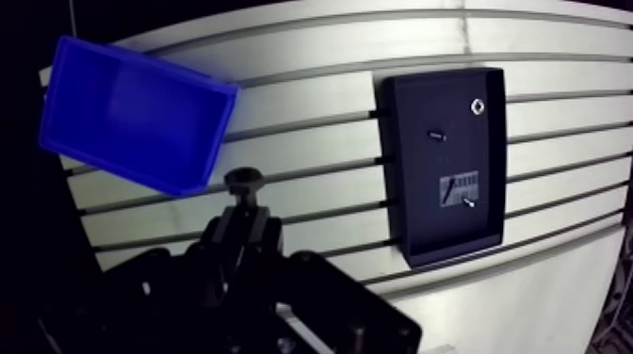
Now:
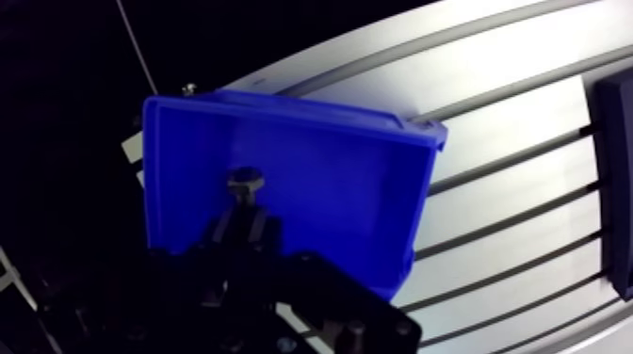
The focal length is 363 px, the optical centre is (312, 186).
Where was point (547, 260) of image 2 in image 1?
[334, 216]
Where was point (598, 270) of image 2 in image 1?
[387, 238]
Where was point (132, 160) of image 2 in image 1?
[43, 85]
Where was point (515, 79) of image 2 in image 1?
[311, 66]
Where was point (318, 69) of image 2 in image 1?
[173, 40]
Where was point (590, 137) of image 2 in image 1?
[375, 120]
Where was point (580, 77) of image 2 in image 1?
[370, 73]
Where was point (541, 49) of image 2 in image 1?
[338, 47]
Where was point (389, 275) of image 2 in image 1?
[187, 185]
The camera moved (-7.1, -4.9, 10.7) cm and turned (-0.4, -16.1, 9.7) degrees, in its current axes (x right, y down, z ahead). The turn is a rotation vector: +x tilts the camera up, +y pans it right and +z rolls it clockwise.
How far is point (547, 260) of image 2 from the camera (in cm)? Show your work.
In image 1: (334, 216)
Lens distortion: too large to triangulate
Estimated depth ~ 26.4 cm
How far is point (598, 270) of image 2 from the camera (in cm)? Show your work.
In image 1: (387, 238)
Lens distortion: too large to triangulate
Estimated depth ~ 25.9 cm
